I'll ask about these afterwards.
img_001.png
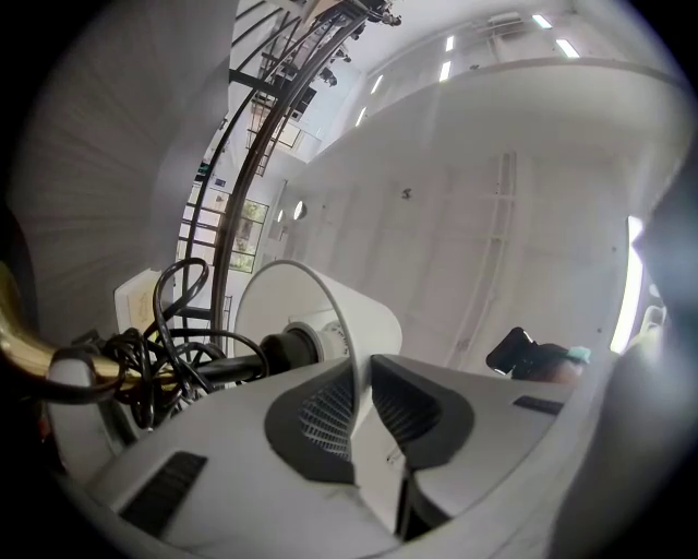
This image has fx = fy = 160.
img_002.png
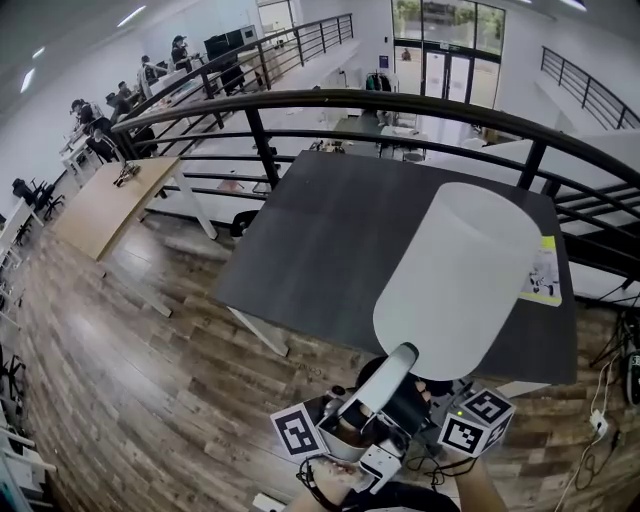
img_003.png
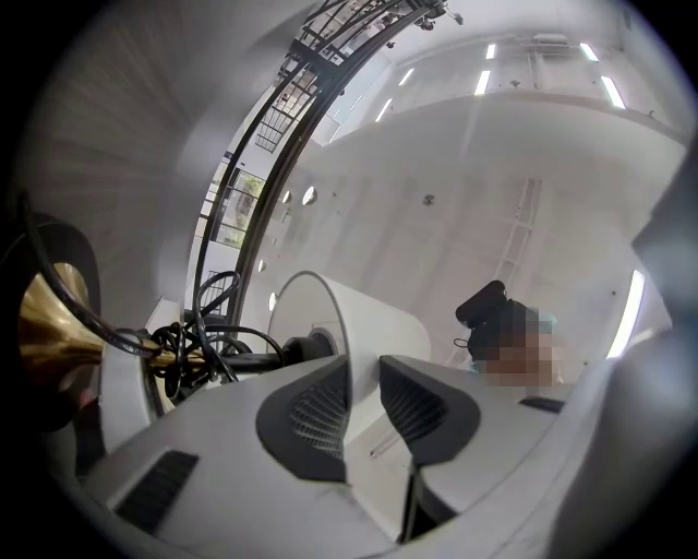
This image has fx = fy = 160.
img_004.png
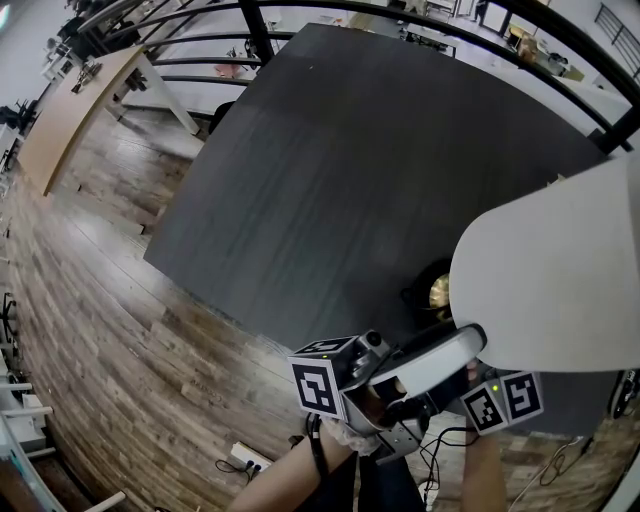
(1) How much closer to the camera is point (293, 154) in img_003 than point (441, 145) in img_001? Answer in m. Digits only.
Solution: 1.58
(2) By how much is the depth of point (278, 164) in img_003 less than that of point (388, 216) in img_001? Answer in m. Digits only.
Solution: 2.63
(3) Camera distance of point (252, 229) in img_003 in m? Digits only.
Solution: 0.67
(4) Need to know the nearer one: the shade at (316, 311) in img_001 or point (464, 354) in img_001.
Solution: shade at (316, 311) in img_001
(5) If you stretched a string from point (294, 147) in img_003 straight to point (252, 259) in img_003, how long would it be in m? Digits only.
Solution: 0.57
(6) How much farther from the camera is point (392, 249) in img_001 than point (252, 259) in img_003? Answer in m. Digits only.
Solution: 2.41
